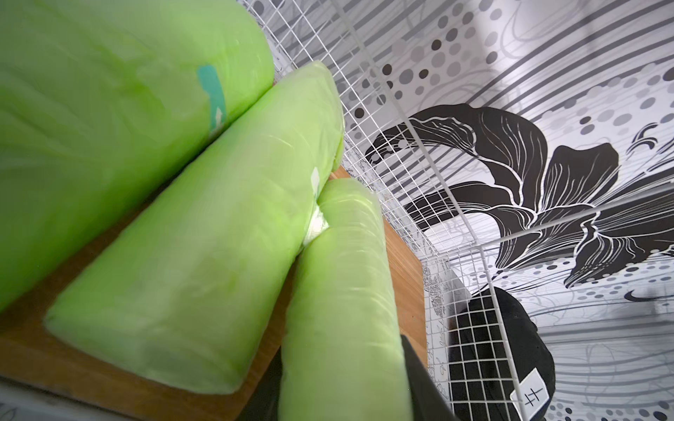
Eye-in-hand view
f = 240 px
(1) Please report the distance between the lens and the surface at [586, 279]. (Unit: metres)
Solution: Approximately 0.46 m.
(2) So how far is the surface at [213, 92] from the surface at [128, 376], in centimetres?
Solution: roughly 9 cm
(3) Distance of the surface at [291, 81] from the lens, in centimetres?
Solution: The depth is 13 cm.
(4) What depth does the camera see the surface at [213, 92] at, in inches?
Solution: The depth is 3 in.
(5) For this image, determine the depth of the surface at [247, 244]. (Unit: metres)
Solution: I'd say 0.07 m.
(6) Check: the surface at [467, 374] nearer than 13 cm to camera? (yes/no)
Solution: no
